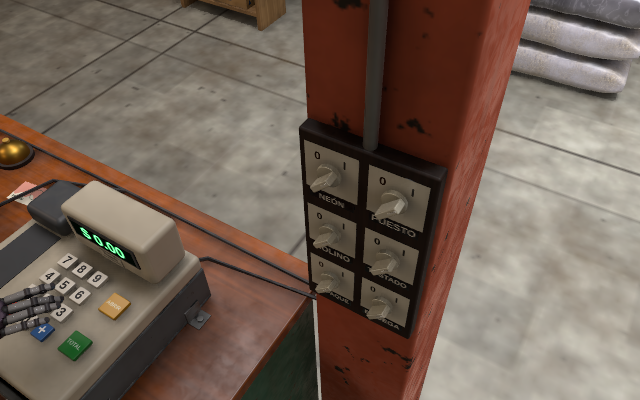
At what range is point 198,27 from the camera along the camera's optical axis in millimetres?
3676

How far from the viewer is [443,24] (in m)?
0.485

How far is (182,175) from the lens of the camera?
2.642 meters

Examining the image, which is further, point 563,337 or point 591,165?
point 591,165

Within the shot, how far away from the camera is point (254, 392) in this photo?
1.088 m

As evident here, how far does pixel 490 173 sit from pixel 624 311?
0.863m

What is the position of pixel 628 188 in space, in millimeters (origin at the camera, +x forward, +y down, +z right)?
(2510, -55, 1479)

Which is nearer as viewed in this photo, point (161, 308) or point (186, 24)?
point (161, 308)

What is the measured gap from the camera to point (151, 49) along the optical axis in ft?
11.439

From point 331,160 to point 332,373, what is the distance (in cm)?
66.4

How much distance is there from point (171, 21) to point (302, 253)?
2.319 meters

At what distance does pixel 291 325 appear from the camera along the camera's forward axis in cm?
109.9

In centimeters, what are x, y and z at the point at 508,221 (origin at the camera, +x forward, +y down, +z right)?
(238.4, 9.8, 85.8)

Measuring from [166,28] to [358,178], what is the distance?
3437 mm

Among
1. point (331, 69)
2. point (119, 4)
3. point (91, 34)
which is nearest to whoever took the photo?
point (331, 69)

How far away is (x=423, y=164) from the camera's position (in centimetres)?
59.7

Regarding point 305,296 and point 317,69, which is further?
point 305,296

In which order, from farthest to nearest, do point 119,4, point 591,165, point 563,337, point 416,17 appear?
point 119,4 > point 591,165 > point 563,337 > point 416,17

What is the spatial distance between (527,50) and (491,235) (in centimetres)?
133.5

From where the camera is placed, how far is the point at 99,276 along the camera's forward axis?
3.242 feet

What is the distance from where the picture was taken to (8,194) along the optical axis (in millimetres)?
1358

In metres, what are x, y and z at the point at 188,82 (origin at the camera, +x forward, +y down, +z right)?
(3.210, -0.720, -0.806)

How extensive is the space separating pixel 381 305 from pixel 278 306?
37.3cm
